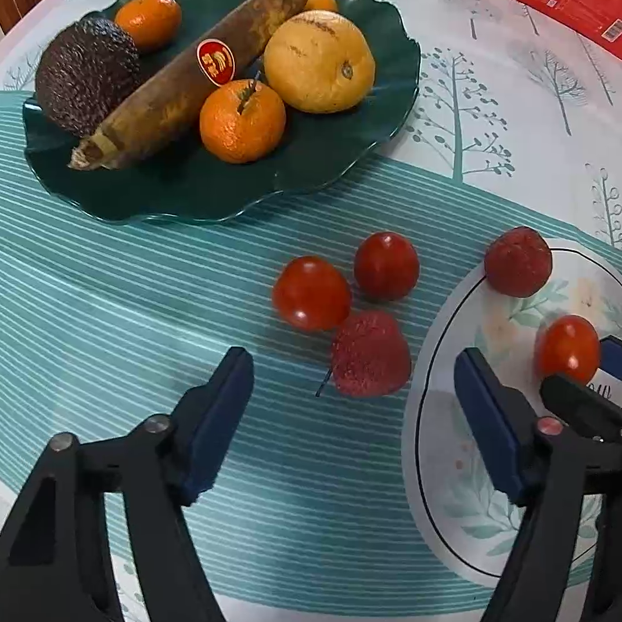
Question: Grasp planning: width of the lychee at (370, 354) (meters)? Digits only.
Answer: 0.028

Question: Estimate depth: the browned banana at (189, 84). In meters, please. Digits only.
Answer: 0.134

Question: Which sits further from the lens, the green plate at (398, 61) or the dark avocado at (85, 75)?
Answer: green plate

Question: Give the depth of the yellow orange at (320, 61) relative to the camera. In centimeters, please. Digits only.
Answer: 13.8

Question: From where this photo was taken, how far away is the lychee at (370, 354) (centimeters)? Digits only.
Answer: 11.9

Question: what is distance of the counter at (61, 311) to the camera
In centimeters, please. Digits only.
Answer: 12.6

